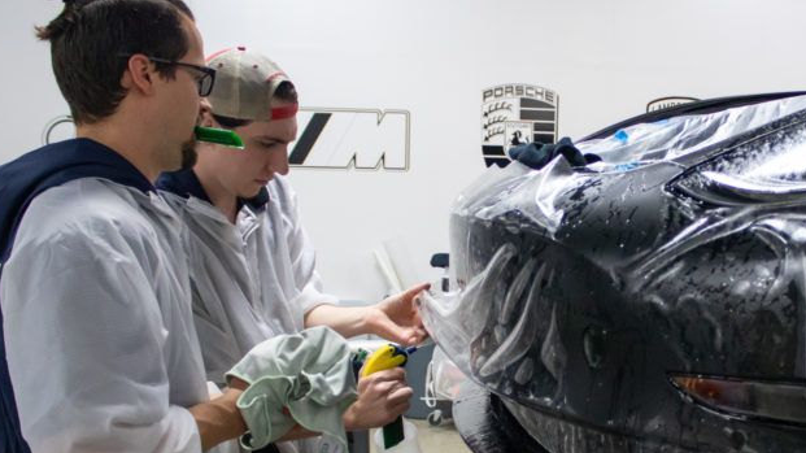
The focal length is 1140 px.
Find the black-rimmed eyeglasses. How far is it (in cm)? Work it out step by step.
Pixel: (194, 70)
Endpoints: (120, 55), (214, 81)
Span in pixels = sqrt((214 - 120)^2 + (81 - 55)^2) = 98 px
True span ≈ 15.4 cm
Distance from the camera = focal length * true span / span in pixels = 1140 * 15.4 / 98 = 179.1 cm
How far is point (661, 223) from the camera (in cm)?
123.3
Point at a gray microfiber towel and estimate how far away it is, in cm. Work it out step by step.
Pixel: (296, 386)
Endpoints: (244, 416), (356, 349)
Span in pixels = sqrt((356 - 244)^2 + (416 - 349)^2) = 131 px
True span ≈ 20.5 cm
Distance from the camera = focal length * true span / span in pixels = 1140 * 20.5 / 131 = 178.4 cm
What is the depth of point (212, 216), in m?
2.00
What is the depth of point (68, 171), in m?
1.62
